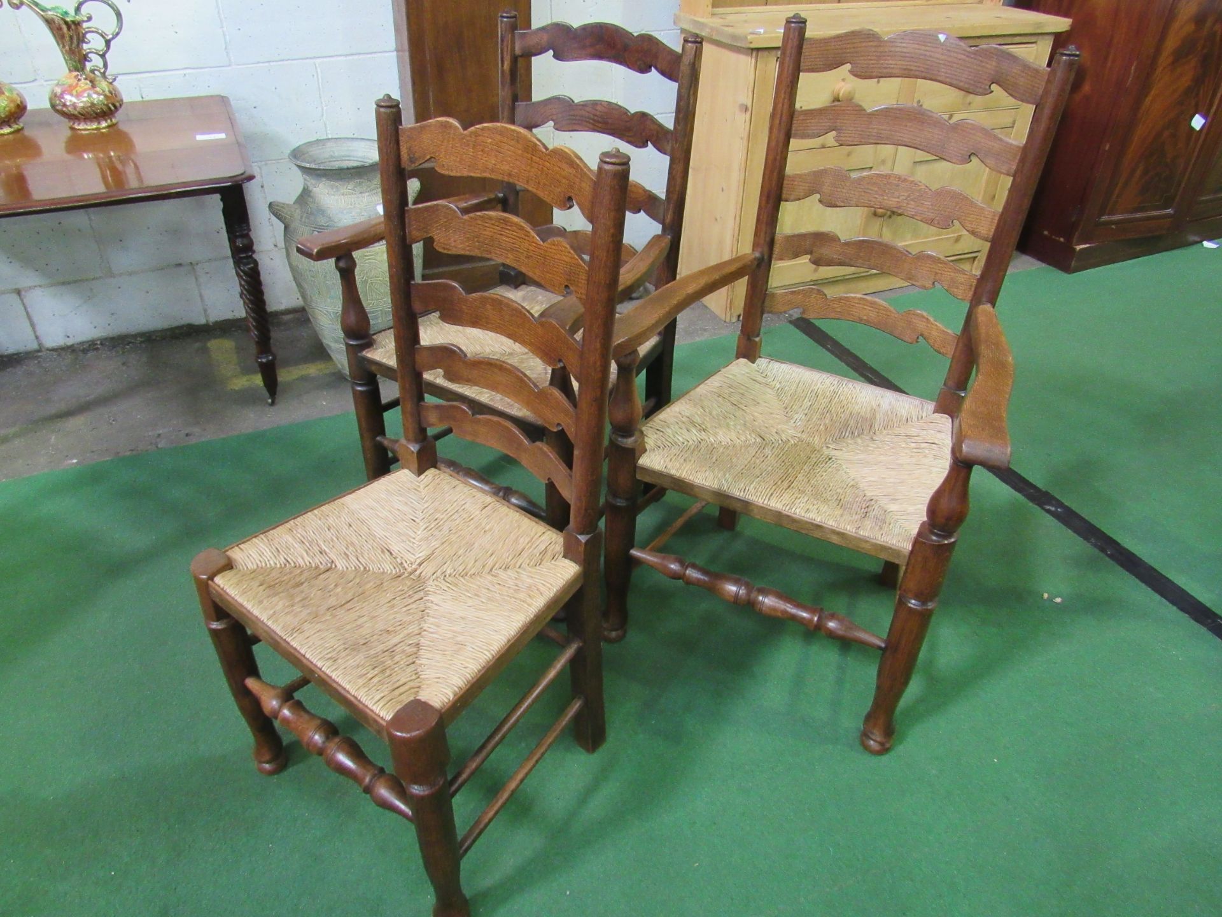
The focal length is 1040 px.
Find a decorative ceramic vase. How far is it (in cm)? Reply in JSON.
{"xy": [336, 208], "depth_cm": 248.4}
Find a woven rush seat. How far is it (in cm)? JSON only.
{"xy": [401, 588], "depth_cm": 145.0}
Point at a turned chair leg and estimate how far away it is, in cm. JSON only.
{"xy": [916, 604], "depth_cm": 153.5}
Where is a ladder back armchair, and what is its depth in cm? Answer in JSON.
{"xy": [837, 419], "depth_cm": 180.3}
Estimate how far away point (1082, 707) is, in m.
1.831
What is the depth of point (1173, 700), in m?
1.842
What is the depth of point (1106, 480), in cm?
242.2
